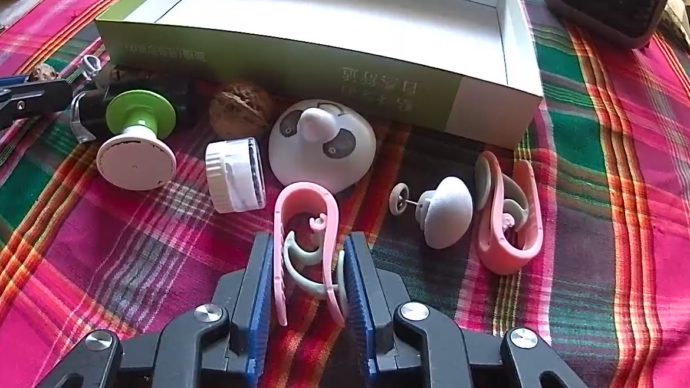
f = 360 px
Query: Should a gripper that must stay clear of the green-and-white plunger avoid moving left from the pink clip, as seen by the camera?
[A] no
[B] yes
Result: [B] yes
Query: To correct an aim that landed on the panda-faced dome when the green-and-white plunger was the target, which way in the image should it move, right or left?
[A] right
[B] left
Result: [B] left
